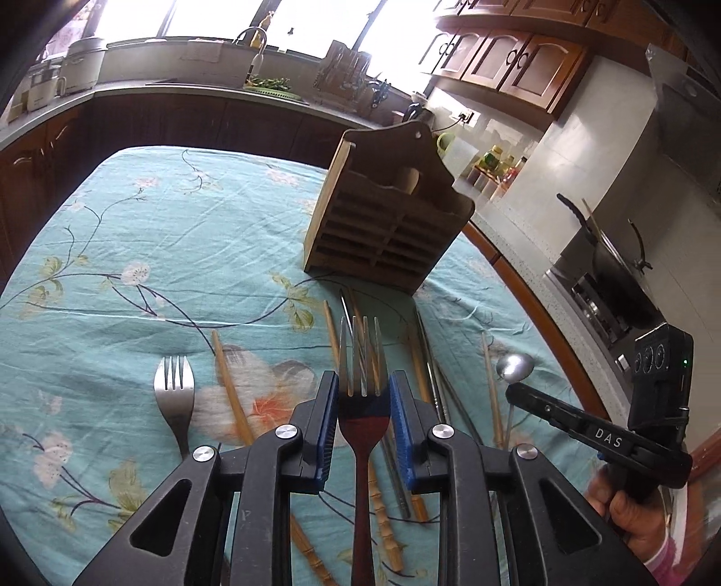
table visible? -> Yes.
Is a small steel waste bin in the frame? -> No.
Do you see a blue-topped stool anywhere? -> No.
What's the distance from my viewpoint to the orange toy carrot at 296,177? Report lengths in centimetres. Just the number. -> No orange toy carrot visible.
